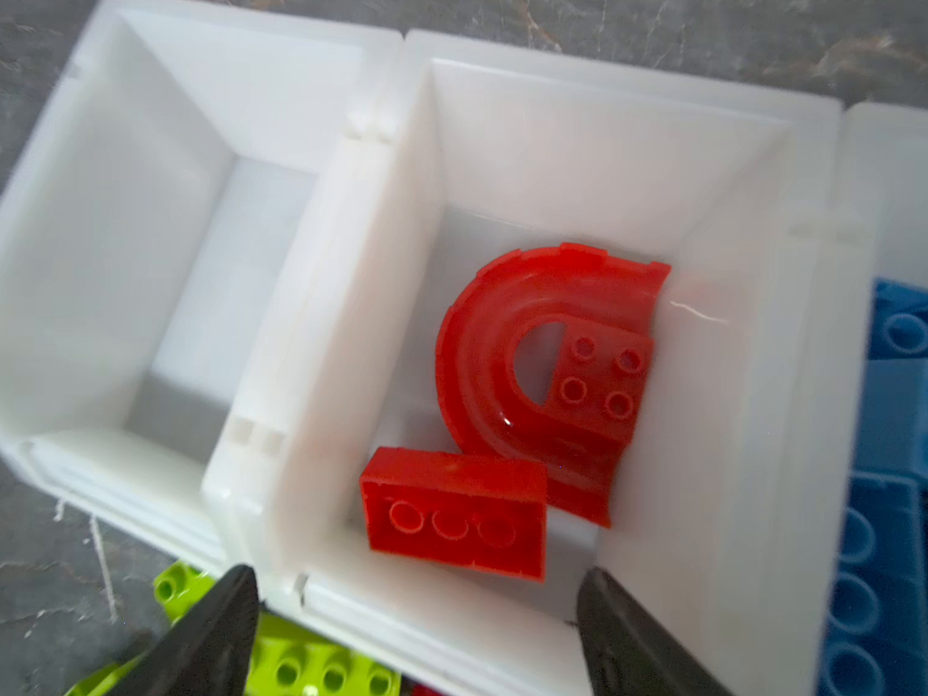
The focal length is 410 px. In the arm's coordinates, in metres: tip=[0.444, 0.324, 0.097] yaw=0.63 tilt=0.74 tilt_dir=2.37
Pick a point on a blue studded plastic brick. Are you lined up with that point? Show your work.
Blue studded plastic brick: at (875, 681)
Going straight down, the gripper lands at: (439, 546)
Offset right in the image ≈ 0.110 m
Offset up in the image ≈ -0.024 m
Image right, in the arm's axes = (cos(yaw), sin(yaw)) = (cos(0.63), sin(0.63)) = (0.808, 0.589)
Image up, in the arm's axes = (-sin(yaw), cos(yaw)) = (-0.589, 0.808)
Move = offset right × image right + offset up × image up = 0.110 × (0.808, 0.589) + (-0.024) × (-0.589, 0.808) = (0.103, 0.045) m
Goal = tip + move = (0.444, 0.324) + (0.103, 0.045) = (0.547, 0.369) m
Length of the move = √(0.103² + 0.045²) = 0.112 m
Lined up (within 0.02 m)? 0.112 ≥ 0.02, so no
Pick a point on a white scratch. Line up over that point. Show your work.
White scratch: at (96, 536)
Going straight down, the gripper lands at: (439, 546)
Offset right in the image ≈ -0.167 m
Offset up in the image ≈ -0.005 m, after correcting for the viewing angle (in raw pixels, the point is above the landing spot)
Image right, in the arm's axes = (cos(yaw), sin(yaw)) = (cos(0.63), sin(0.63)) = (0.808, 0.589)
Image up, in the arm's axes = (-sin(yaw), cos(yaw)) = (-0.589, 0.808)
Move = offset right × image right + offset up × image up = -0.167 × (0.808, 0.589) + (-0.005) × (-0.589, 0.808) = (-0.132, -0.102) m
Goal = tip + move = (0.444, 0.324) + (-0.132, -0.102) = (0.312, 0.222) m
Length of the move = √((-0.132)² + (-0.102)²) = 0.167 m
Lined up before the move (within 0.02 m)? 0.167 ≥ 0.02, so no
